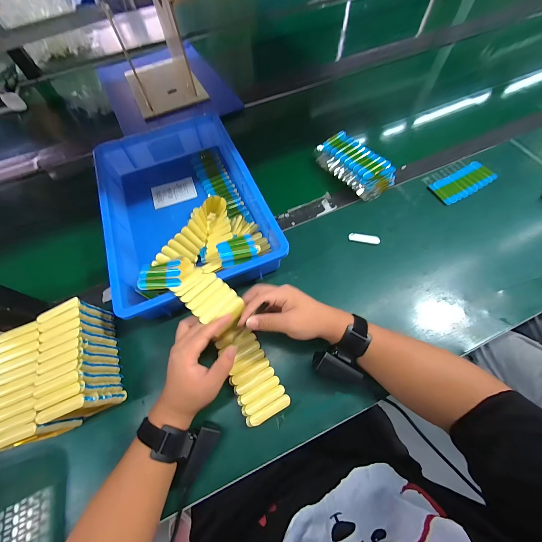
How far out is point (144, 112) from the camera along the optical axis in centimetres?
70.8

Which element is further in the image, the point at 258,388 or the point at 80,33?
the point at 80,33

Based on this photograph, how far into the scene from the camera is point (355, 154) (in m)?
0.54

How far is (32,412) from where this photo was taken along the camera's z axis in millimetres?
316

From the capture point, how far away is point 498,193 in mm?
549

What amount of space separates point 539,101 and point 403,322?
31.39 inches

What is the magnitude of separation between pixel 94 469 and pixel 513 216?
2.895ft

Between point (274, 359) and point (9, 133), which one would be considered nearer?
point (274, 359)

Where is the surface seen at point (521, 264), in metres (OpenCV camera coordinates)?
(0.463, -0.012, 0.455)

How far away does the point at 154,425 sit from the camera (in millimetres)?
316

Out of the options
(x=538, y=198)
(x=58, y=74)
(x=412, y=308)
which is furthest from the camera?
(x=58, y=74)

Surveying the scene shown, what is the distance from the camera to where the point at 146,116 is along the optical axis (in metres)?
0.71

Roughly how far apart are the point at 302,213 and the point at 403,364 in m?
0.34

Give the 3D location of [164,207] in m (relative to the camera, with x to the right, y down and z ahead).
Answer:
(-0.247, -0.148, 0.570)

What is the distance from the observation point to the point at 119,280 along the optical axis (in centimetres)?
39.9

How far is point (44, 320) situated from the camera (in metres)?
0.37

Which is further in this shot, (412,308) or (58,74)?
(58,74)

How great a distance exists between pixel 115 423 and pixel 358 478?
398mm

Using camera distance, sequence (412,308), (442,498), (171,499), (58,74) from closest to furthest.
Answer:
(442,498)
(171,499)
(412,308)
(58,74)

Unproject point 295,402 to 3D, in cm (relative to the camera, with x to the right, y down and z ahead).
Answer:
(3.8, 20.3, 38.0)

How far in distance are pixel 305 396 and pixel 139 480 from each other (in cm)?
23.3

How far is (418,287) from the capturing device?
18.36 inches

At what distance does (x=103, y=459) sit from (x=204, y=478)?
172 millimetres
